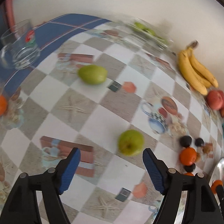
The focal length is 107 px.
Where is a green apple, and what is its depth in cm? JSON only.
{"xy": [131, 142], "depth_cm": 15.3}
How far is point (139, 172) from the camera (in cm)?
16.6
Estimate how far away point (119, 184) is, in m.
0.154
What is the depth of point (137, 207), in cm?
14.4
